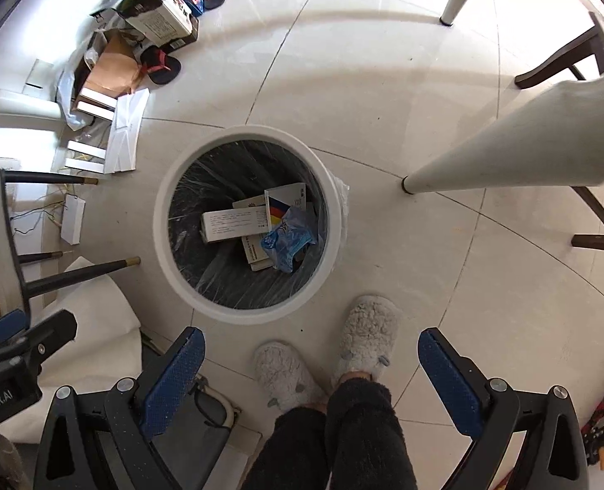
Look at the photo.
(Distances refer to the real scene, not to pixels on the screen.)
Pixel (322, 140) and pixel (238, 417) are 0.75m apart.
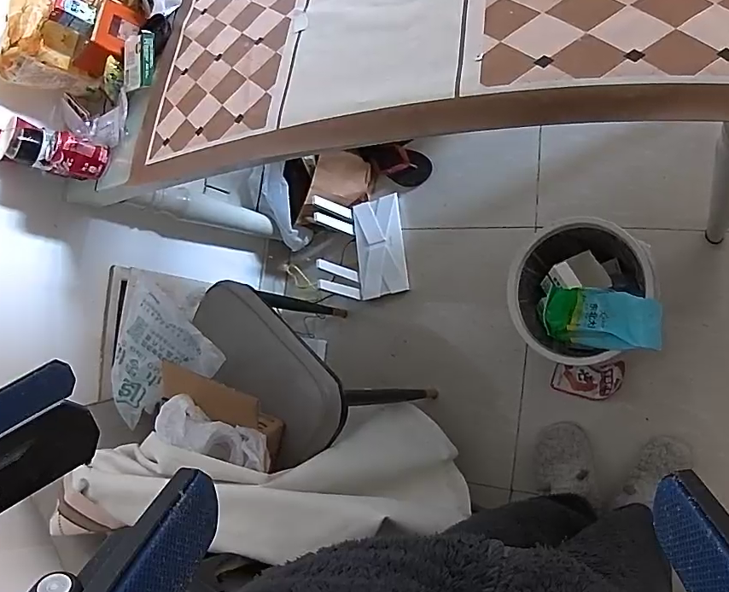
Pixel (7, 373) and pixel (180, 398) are 0.39m apart.
